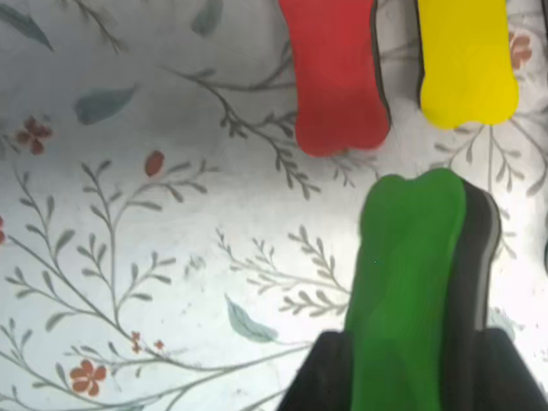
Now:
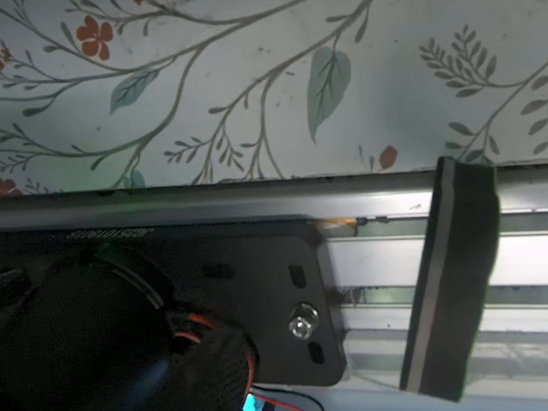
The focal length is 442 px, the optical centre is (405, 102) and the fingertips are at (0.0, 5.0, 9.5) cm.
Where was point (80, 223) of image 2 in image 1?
out of view
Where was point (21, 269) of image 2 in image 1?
out of view
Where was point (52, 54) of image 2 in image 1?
[39, 390]
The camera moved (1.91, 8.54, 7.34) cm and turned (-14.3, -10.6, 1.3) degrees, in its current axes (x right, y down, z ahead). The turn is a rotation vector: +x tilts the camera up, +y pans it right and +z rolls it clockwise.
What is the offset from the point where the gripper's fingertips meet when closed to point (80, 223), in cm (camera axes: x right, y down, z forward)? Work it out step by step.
In image 1: out of view, so can't triangulate
Estimated depth ~ 19.5 cm
Right of the camera ~ -14.4 cm
Down from the camera ~ 5.0 cm
Offset = (right, down, depth) - fingertips = (-14.4, 5.0, 19.5) - (0.0, 5.0, 9.5) = (-14.4, 0.0, 10.0) cm
Would closing now pinch that exact spot? no
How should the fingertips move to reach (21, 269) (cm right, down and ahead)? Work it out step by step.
In image 1: out of view, so can't triangulate
Estimated depth ~ 19.7 cm
Right of the camera ~ -17.2 cm
Down from the camera ~ 7.0 cm
Offset = (right, down, depth) - fingertips = (-17.2, 7.0, 19.7) - (0.0, 5.0, 9.5) = (-17.2, 2.0, 10.2) cm
Would closing now pinch that exact spot? no
